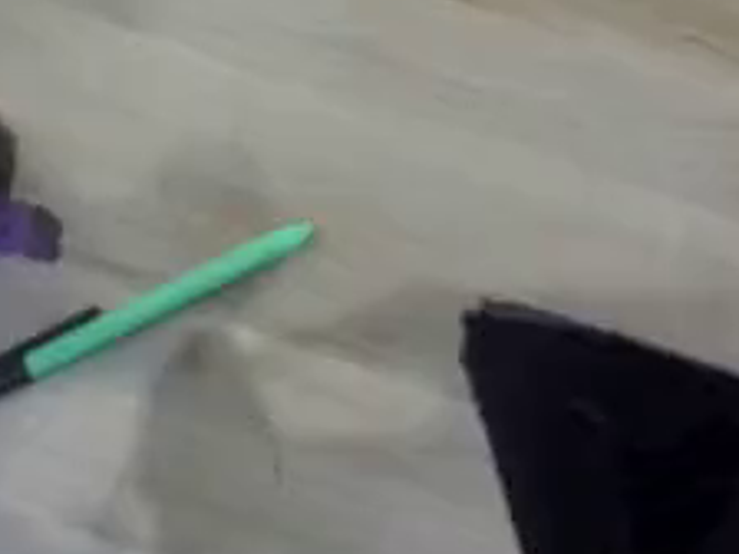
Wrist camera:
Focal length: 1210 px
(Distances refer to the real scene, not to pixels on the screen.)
- straight-line distance point (423, 525) to point (440, 150): 13 centimeters.
- camera range to point (285, 489): 43 centimeters.
- depth reading for point (440, 150): 44 centimeters.
- distance from point (285, 489) to point (443, 321): 8 centimeters.
- distance camera to point (443, 321): 44 centimeters.
- point (239, 126) distance from viewpoint: 44 centimeters.
